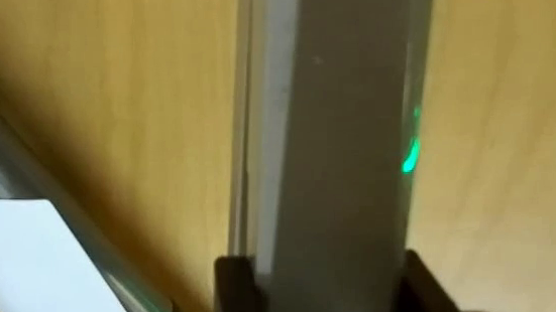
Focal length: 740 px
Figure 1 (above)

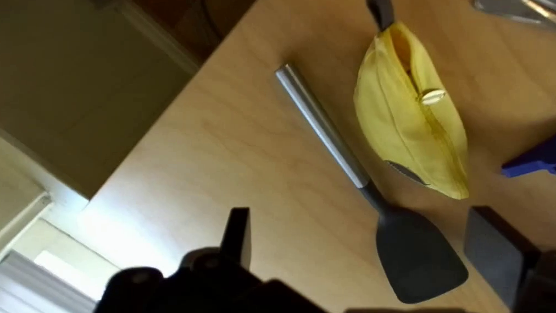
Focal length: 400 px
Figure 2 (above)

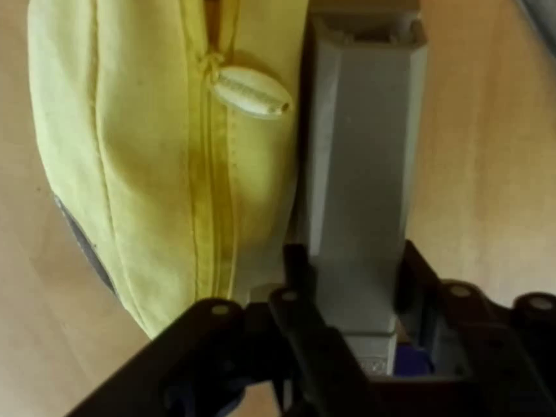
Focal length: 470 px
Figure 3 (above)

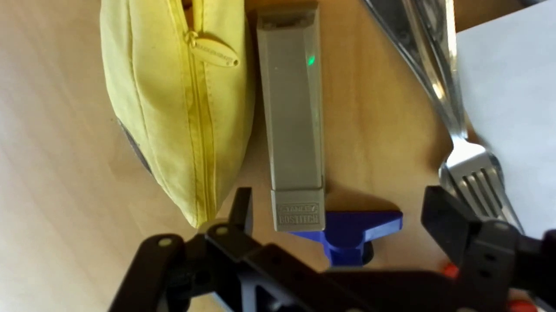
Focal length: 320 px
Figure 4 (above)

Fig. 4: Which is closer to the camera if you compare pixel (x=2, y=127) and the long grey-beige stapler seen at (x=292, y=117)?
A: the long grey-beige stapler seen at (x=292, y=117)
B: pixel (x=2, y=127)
A
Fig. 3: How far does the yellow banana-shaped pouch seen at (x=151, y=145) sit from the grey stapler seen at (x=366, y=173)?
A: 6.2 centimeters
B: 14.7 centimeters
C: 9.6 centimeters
A
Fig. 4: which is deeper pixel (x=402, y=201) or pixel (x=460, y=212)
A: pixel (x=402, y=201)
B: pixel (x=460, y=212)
A
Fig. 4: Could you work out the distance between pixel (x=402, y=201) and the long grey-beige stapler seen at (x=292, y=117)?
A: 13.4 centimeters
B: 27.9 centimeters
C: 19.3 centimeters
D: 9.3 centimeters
A
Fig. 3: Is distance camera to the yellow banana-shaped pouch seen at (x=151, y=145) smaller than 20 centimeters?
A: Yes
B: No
A
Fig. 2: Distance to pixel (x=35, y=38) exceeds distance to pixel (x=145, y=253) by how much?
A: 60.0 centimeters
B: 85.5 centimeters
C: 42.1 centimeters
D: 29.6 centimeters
D
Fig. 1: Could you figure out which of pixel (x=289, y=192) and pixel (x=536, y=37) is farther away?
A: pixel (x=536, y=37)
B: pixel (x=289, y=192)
A
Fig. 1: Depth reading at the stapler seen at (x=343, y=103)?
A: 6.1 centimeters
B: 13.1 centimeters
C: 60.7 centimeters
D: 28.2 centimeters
B
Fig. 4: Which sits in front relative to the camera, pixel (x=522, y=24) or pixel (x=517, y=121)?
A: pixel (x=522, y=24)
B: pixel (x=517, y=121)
A
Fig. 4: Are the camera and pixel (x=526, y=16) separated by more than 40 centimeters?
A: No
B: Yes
A
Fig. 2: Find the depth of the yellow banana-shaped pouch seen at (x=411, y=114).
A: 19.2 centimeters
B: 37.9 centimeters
B
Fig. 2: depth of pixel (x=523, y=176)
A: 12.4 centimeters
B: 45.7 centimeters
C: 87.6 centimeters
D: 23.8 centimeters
B
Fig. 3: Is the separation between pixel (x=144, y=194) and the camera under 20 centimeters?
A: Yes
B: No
A
